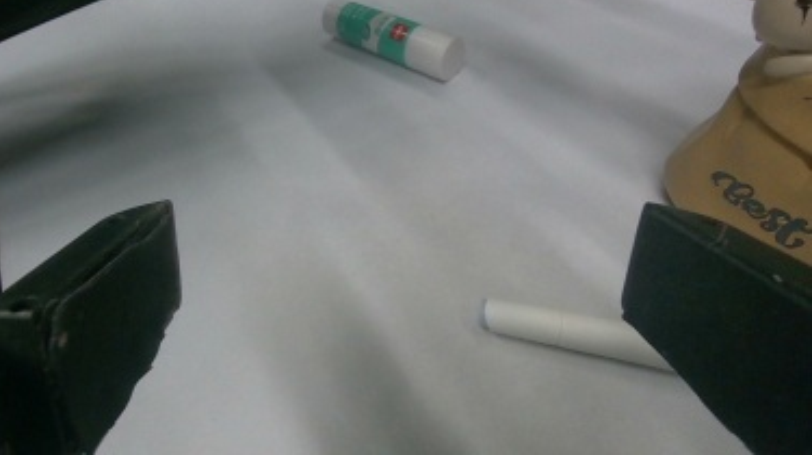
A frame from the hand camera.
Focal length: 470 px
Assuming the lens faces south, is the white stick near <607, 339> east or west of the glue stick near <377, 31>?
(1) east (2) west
2
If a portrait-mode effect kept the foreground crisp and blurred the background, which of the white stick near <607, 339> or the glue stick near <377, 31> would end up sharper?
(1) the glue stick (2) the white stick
2
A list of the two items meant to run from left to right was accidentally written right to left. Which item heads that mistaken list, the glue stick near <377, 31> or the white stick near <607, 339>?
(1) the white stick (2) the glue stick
1
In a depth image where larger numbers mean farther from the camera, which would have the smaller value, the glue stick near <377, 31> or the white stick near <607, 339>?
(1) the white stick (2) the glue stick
1
